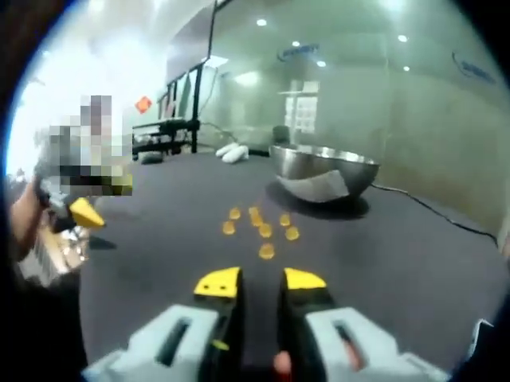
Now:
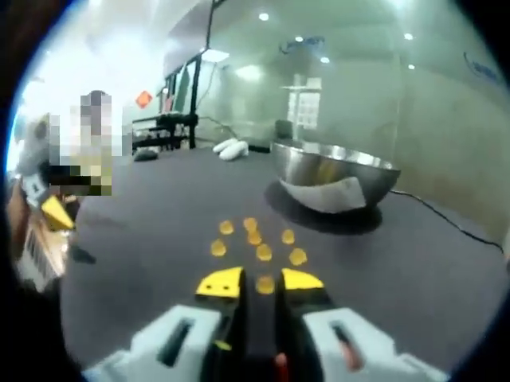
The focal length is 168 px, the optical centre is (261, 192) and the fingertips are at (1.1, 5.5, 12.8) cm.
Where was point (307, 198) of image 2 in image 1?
[301, 190]
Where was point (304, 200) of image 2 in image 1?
[299, 192]
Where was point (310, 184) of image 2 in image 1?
[302, 177]
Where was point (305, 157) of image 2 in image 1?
[298, 157]
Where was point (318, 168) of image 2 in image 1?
[311, 165]
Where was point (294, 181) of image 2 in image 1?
[289, 177]
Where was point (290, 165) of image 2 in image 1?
[286, 164]
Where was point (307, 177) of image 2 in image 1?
[300, 173]
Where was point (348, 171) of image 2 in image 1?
[336, 167]
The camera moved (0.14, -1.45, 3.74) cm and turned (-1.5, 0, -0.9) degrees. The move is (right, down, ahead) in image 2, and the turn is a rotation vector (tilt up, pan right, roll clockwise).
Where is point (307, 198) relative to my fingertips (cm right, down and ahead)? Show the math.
Match in image 1: (301, 190)
Lens distortion: small
Without the rotation = (301, 190) rotated by (1.5, 0, 0.9) degrees = (301, 186)
Parallax in y = 186 - 198 = -12 px
Pixels from centre = 186 - 192 = -6 px
Depth = (focal length × move down - pixels from centre × move ahead) / parallax = (168 × (-1.45) - (-6) × 3.74) / (-12) = (-243.6 - (-22.44)) / (-12) = -221.16 / (-12) = 18.4 cm
Right of the camera = (x - centre x) × depth / focal length = (307 - 261) × 18.4 / 168 = 5.0 cm
Down from the camera = (y - centre y) × depth / focal length = (198 - 192) × 18.4 / 168 = 0.7 cm
Offset = (right, down, depth) - fingertips = (5.0, 0.7, 18.4) - (1.1, 5.5, 12.8) = (3.9, -4.8, 5.6) cm
Would closing now pinch that exact spot? no
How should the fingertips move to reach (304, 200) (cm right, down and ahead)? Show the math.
Match in image 1: (299, 192)
Lens distortion: small
Without the rotation = (299, 192) rotated by (1.5, 0, 0.9) degrees = (299, 188)
Parallax in y = 188 - 200 = -12 px
Pixels from centre = 188 - 192 = -4 px
Depth = (focal length × move down - pixels from centre × move ahead) / parallax = (168 × (-1.45) - (-4) × 3.74) / (-12) = (-243.6 - (-14.96)) / (-12) = -228.64 / (-12) = 19.1 cm
Right of the camera = (x - centre x) × depth / focal length = (304 - 261) × 19.1 / 168 = 4.9 cm
Down from the camera = (y - centre y) × depth / focal length = (200 - 192) × 19.1 / 168 = 0.9 cm
Offset = (right, down, depth) - fingertips = (4.9, 0.9, 19.1) - (1.1, 5.5, 12.8) = (3.8, -4.6, 6.3) cm
Would closing now pinch that exact spot? no
